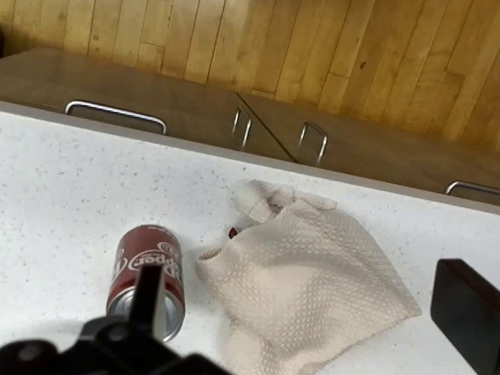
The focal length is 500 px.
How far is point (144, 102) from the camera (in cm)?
76.5
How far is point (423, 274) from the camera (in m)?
0.48
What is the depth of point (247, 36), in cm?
120.7
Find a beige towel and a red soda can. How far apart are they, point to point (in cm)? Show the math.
Beige towel: pixel (306, 285), depth ≈ 42.6 cm
Red soda can: pixel (148, 243), depth ≈ 39.9 cm
Offset across the image ≈ 13.7 cm
Depth offset = 42.6 - 39.9 = 2.7 cm
Straight-line distance = √(offset across the image² + depth offset²) = √(13.7² + 2.7²) = 14.0 cm
